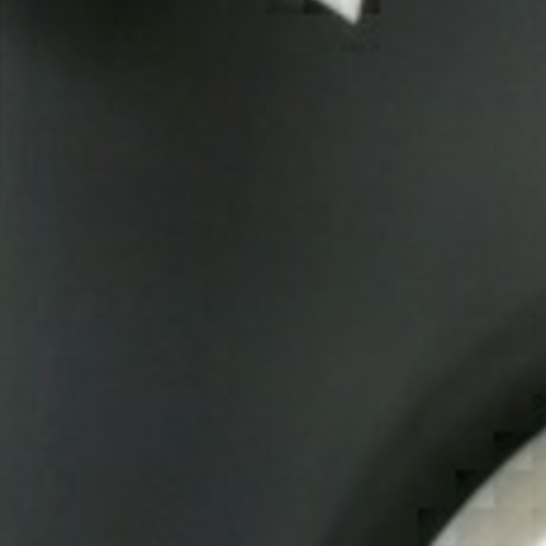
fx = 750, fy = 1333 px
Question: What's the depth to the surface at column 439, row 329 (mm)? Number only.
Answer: 158

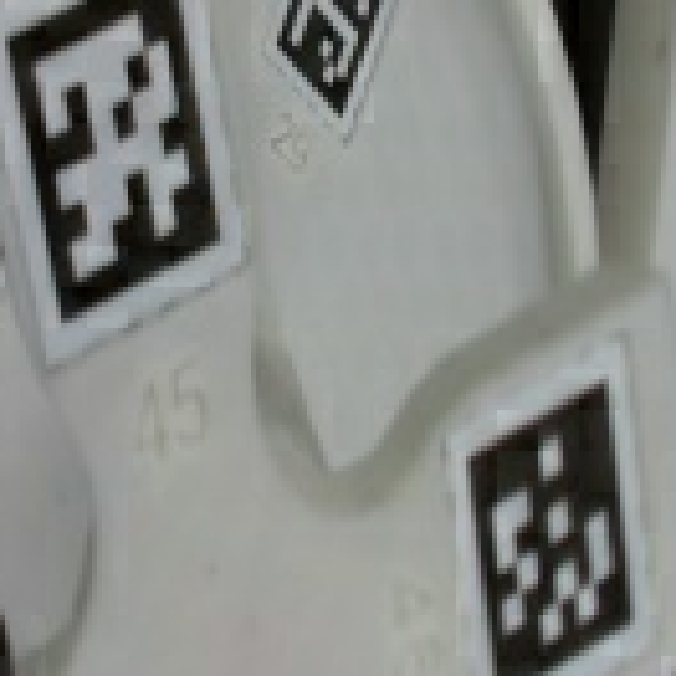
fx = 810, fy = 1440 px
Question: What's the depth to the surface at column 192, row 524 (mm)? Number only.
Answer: 102

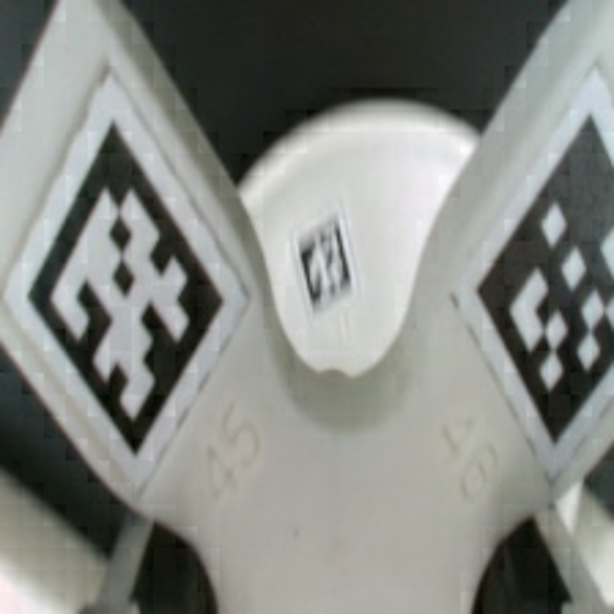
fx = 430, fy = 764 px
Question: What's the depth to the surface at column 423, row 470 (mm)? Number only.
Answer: 68

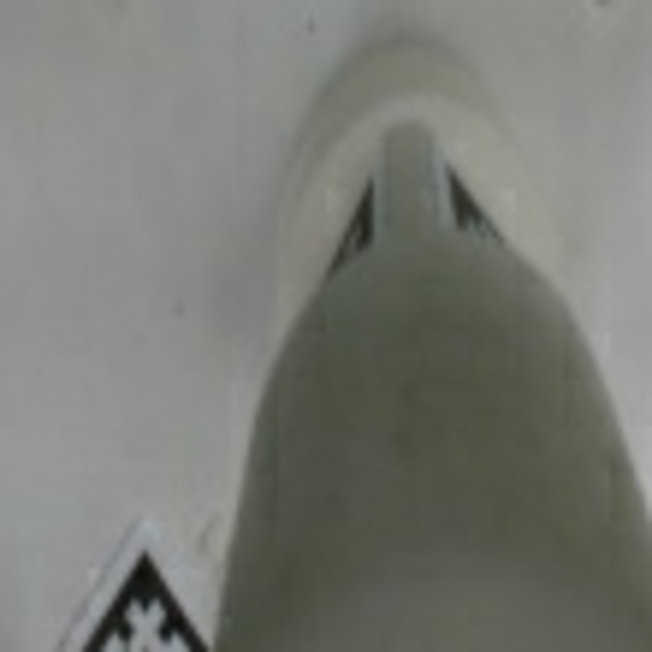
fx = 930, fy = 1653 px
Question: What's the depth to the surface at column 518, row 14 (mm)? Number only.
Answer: 151

